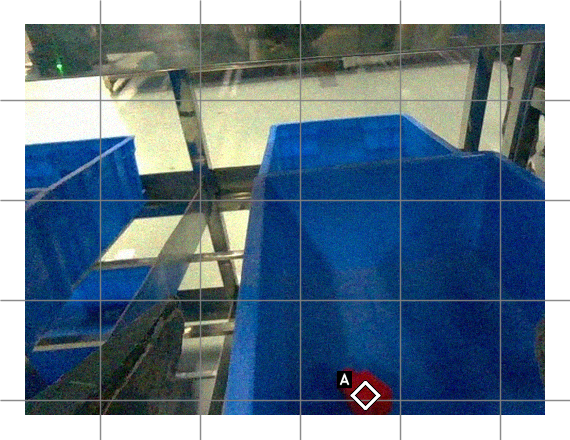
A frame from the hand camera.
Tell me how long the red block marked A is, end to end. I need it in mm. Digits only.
61

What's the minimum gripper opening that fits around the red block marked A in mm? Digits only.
40

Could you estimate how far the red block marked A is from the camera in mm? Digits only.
412

